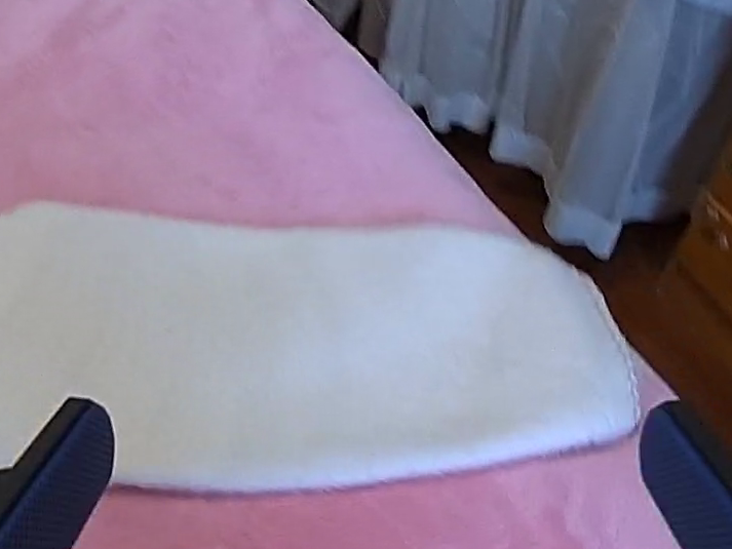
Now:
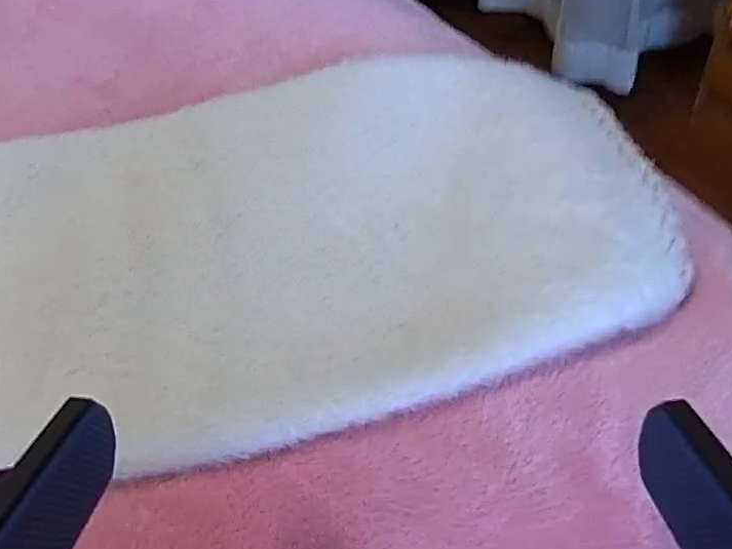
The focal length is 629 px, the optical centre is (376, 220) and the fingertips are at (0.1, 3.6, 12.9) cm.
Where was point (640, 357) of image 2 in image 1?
[599, 462]
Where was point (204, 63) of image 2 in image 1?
[311, 193]
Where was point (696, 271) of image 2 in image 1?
[643, 416]
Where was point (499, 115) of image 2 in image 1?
[529, 287]
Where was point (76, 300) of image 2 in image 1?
[197, 361]
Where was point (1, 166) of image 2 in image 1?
[133, 235]
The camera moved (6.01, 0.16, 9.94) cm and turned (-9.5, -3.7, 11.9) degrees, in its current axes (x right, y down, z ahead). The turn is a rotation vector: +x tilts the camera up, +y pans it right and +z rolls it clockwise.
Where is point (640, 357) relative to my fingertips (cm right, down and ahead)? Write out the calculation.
In image 1: (599, 462)
Lens distortion: too large to triangulate
Estimated depth ≈ 18.0 cm
Right of the camera ≈ 8.2 cm
Down from the camera ≈ 4.3 cm
From the fingertips = (right, down, depth) - fingertips = (8.2, 4.3, 18.0) - (0.1, 3.6, 12.9) = (8.1, 0.7, 5.1) cm
Between the fingers? no
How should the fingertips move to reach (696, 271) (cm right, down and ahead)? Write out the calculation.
In image 1: (643, 416)
Lens distortion: too large to triangulate
Estimated depth ≈ 19.7 cm
Right of the camera ≈ 11.1 cm
Down from the camera ≈ 1.8 cm
From the fingertips = (right, down, depth) - fingertips = (11.1, 1.8, 19.7) - (0.1, 3.6, 12.9) = (11.0, -1.8, 6.8) cm
Between the fingers? no
